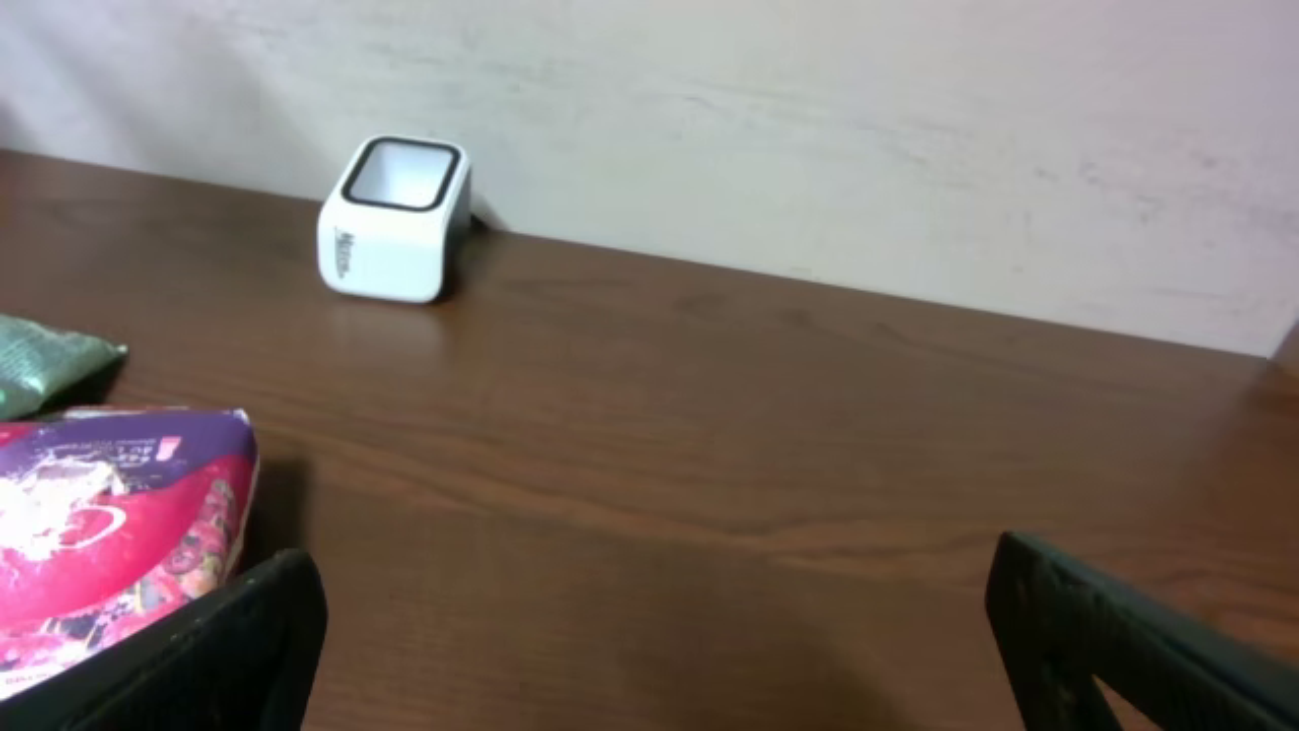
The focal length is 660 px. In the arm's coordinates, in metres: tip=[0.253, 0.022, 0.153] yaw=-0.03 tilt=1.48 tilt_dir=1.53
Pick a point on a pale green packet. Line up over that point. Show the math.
Pale green packet: pixel (51, 358)
Going straight down, the gripper lands: below the image
Offset right in the image ~ -0.284 m
Offset up in the image ~ 0.213 m
Image right, in the arm's axes = (cos(yaw), sin(yaw)) = (cos(-0.03), sin(-0.03)) = (1.000, -0.030)
Image up, in the arm's axes = (-sin(yaw), cos(yaw)) = (0.030, 1.000)
Move = offset right * image right + offset up * image up = -0.284 * (1.000, -0.030) + 0.213 * (0.030, 1.000) = (-0.278, 0.222) m
New position = tip + move = (0.253, 0.022) + (-0.278, 0.222) = (-0.025, 0.244) m
Distance to move = sqrt((-0.278)**2 + 0.222**2) = 0.356 m
Already lined up (within 0.02 m)? 0.356 >= 0.02, so no
